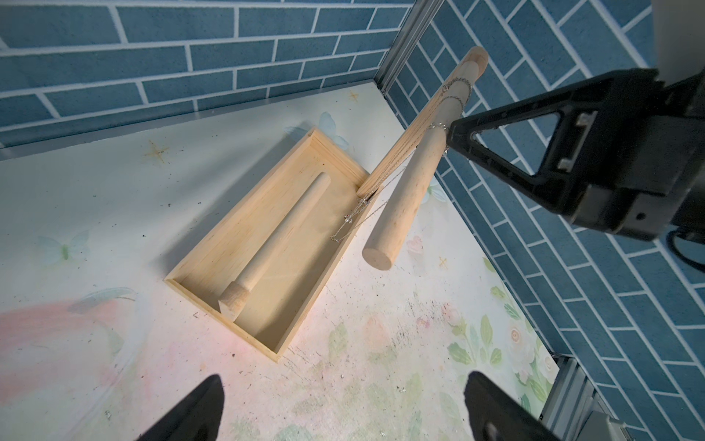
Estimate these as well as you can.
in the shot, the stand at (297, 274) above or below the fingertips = above
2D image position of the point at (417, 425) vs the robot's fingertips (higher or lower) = lower
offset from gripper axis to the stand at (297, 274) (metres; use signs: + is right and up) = -0.068, -0.119
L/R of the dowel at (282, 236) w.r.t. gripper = left
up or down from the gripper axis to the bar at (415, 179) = up
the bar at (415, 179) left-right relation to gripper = right
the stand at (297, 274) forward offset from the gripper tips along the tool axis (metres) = 0.231
